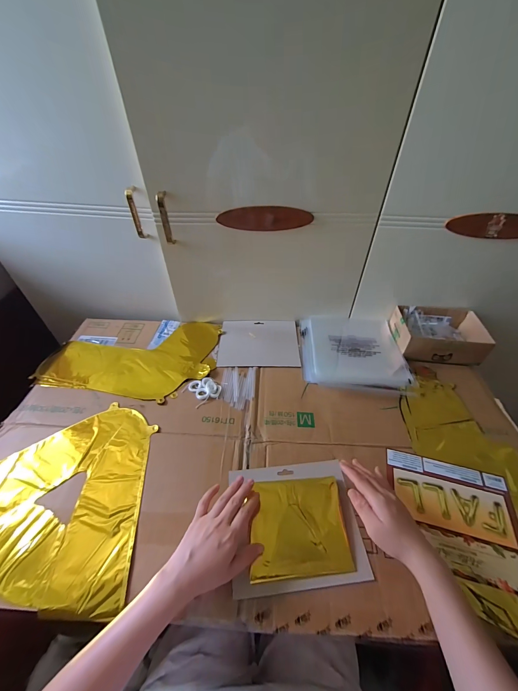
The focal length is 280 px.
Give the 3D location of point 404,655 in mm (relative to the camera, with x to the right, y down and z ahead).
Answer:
(458, 976, 888)

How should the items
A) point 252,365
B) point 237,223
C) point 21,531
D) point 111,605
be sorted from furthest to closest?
1. point 252,365
2. point 237,223
3. point 21,531
4. point 111,605

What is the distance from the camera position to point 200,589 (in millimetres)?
349

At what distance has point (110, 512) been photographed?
17.52 inches

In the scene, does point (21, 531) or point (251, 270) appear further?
point (251, 270)

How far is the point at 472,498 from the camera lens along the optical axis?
1.513ft

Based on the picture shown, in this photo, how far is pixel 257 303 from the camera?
2.495 feet

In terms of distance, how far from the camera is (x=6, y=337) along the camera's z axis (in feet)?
2.964

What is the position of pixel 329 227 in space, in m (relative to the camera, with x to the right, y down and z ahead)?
(0.162, -0.270, 0.644)

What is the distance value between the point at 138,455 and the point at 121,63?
0.694 m

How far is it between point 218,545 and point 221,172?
0.793 meters

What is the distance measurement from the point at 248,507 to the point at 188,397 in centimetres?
25.9

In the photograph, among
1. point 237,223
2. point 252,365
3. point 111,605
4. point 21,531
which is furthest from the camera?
point 252,365

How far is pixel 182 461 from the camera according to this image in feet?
1.642

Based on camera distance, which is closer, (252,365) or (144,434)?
(144,434)

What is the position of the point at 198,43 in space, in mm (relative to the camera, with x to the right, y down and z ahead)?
(-114, -567, 529)

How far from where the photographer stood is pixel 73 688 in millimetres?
282

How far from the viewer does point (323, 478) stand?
47.7cm

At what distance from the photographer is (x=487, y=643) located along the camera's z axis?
305 millimetres

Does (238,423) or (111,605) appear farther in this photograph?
(238,423)

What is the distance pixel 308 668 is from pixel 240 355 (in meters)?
0.546

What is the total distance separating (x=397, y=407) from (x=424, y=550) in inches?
10.89

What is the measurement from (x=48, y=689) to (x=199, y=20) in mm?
967
